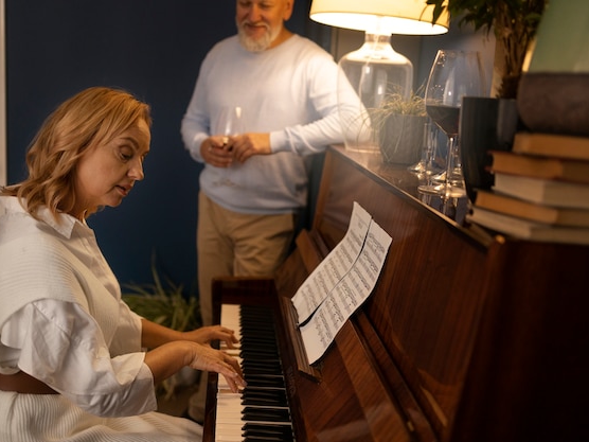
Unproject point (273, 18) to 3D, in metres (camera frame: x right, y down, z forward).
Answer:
(-0.09, -0.84, 2.93)

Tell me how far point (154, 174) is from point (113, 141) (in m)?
2.21

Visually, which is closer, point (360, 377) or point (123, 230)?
point (360, 377)

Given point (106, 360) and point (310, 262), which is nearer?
point (106, 360)

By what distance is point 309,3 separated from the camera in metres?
3.49

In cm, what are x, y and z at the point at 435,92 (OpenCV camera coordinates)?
(30, -27, 148)

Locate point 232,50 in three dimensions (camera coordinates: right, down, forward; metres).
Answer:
(-0.27, -0.74, 3.06)

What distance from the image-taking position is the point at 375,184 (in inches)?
68.2

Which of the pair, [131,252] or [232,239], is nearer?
[232,239]

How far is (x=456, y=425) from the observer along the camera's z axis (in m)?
0.90

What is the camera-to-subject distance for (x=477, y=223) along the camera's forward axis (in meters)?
1.04

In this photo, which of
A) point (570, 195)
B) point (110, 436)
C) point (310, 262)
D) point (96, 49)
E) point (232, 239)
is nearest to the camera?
point (570, 195)

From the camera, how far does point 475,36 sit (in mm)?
2410

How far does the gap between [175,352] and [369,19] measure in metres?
1.42

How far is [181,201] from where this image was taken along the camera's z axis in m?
3.83

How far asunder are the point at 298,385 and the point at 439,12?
0.83 metres

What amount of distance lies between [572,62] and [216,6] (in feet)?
9.63

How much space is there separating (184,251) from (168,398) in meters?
0.87

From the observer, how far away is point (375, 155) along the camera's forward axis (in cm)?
220

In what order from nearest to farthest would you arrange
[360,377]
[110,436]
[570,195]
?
[570,195] → [360,377] → [110,436]

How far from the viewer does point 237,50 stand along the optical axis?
3.04 meters

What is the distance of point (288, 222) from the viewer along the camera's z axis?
2.97 meters

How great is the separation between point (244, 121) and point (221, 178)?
0.85 feet
